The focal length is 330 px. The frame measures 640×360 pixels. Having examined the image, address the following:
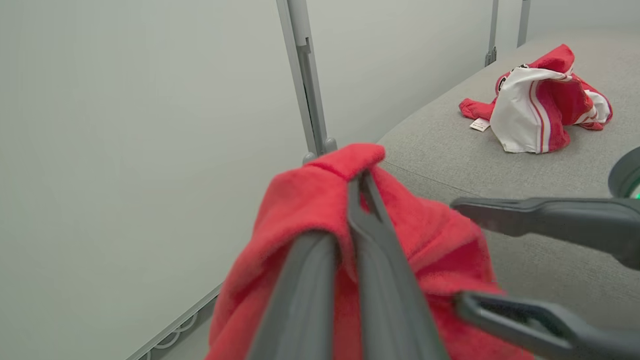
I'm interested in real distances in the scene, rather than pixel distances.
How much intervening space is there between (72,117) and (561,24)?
1.584 metres

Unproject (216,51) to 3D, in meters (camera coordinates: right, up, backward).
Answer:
(-0.181, 0.226, -0.565)

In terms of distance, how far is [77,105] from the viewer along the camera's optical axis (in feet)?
1.512

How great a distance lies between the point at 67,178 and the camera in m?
0.482

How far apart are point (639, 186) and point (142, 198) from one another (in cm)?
61.4

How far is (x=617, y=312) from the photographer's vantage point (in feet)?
1.035

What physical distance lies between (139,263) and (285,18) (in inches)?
20.75

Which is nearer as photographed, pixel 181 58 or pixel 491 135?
pixel 491 135

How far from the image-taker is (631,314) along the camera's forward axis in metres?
0.306

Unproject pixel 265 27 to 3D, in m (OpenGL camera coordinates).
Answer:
(-0.106, 0.295, -0.612)

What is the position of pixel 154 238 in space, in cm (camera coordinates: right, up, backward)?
(-28.7, -10.1, -60.0)

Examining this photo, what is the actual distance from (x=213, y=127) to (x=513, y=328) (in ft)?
1.963

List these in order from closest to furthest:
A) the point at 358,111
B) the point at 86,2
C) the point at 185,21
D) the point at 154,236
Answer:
the point at 86,2 → the point at 185,21 → the point at 154,236 → the point at 358,111

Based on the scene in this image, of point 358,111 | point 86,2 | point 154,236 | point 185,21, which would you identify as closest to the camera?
point 86,2

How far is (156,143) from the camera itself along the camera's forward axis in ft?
1.804

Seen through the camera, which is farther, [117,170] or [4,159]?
[117,170]

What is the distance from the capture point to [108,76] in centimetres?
47.5

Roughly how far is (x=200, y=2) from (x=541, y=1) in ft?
4.463

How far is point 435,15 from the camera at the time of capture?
0.999 m

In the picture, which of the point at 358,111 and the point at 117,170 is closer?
the point at 117,170

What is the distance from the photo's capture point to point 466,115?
546mm

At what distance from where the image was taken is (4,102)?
40.9 centimetres

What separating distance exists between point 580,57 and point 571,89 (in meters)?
0.465
